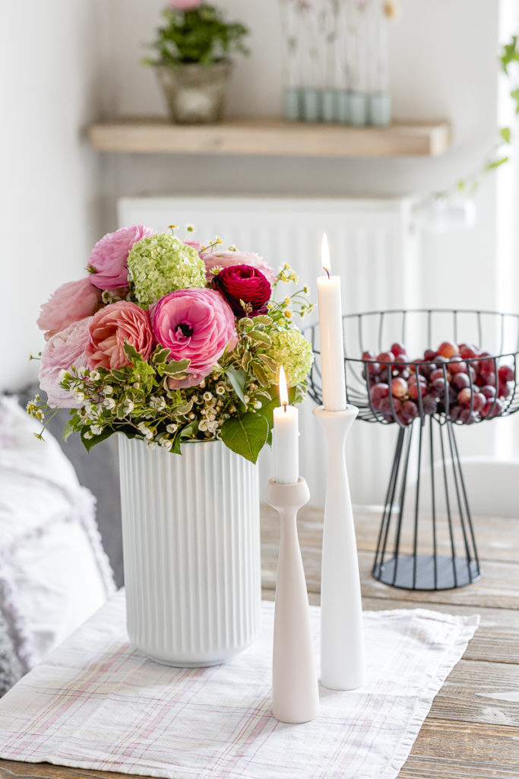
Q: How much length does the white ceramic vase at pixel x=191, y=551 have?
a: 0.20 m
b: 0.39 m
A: a
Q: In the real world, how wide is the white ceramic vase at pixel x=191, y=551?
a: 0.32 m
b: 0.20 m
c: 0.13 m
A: c
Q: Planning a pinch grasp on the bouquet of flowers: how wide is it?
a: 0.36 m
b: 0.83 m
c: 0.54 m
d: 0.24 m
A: d
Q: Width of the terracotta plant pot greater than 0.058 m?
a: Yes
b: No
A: a
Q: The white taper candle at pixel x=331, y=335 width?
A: 0.02 m.
